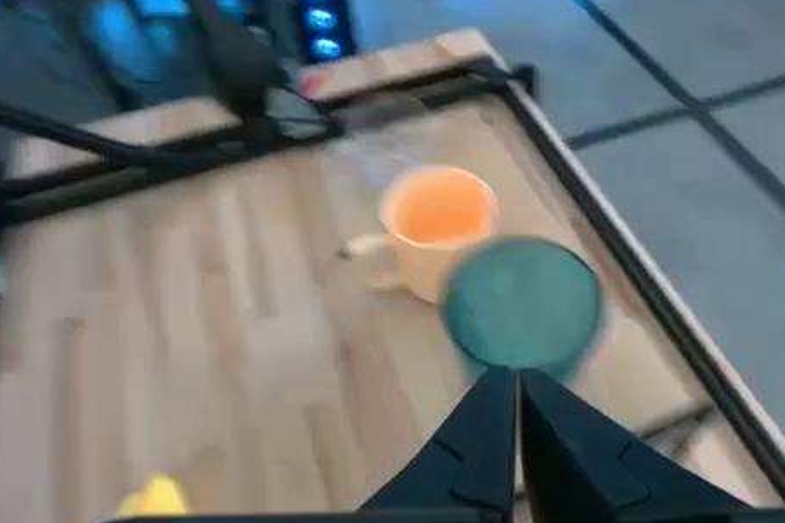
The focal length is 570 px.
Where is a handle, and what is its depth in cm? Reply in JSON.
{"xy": [366, 245], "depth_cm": 54.1}
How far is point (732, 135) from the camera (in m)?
2.090
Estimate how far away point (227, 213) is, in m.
0.761
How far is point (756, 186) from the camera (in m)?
1.938
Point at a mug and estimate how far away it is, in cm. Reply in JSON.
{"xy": [439, 206], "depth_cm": 47.4}
